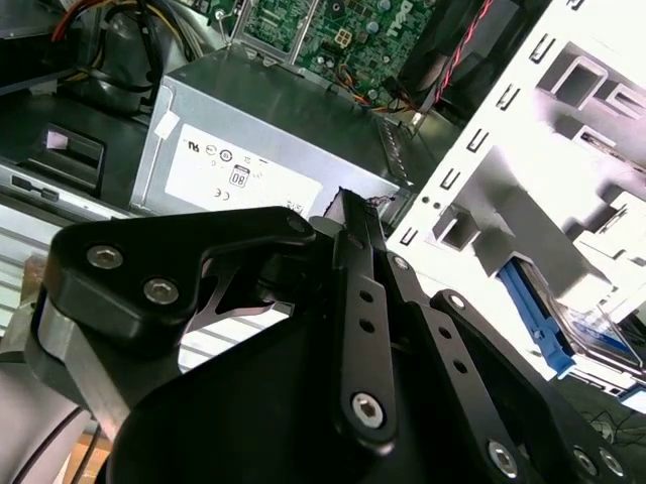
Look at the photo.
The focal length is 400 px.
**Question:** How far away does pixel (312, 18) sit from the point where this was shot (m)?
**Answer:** 0.293 m

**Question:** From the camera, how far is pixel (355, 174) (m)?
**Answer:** 0.212 m

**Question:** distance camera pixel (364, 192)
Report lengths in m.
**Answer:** 0.217 m

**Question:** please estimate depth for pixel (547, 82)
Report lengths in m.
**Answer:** 0.303 m

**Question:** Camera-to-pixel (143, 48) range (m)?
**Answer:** 0.319 m

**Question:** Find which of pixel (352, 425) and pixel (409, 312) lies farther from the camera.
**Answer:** pixel (409, 312)

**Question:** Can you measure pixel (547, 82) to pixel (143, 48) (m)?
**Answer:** 0.319 m

